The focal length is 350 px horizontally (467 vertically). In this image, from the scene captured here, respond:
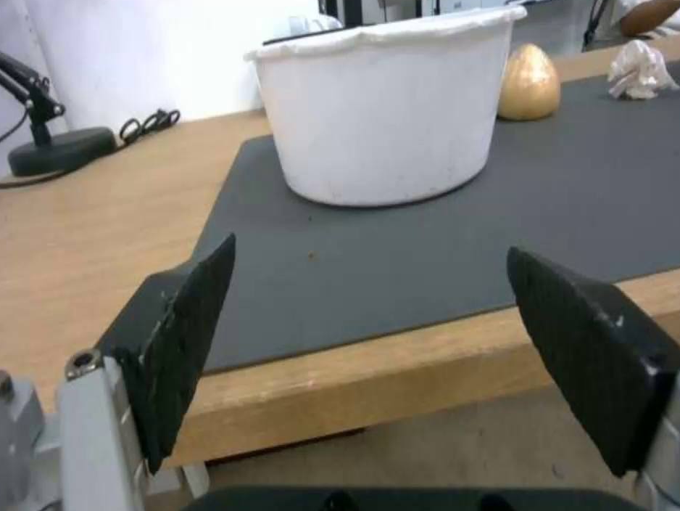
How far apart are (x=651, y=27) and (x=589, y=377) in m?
2.174

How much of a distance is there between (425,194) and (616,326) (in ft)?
0.615

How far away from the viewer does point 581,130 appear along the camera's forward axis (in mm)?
350

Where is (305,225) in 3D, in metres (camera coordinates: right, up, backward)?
(-0.025, 0.017, -0.261)

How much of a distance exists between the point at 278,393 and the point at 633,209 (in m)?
0.233

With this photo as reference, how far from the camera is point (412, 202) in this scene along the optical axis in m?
0.269

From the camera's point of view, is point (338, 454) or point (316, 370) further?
point (338, 454)

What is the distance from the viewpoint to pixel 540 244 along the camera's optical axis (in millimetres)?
205

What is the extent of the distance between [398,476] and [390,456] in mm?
54

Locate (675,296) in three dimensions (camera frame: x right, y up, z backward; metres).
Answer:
(0.154, -0.014, -0.160)

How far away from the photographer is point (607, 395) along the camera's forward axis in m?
0.081

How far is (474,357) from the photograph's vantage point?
150 millimetres

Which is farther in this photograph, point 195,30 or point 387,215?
point 195,30

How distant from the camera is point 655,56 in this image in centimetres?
39.8

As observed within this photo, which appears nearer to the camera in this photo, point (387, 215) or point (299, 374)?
point (299, 374)

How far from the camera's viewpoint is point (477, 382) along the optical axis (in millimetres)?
154

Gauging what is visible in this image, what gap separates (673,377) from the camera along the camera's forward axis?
6.9cm
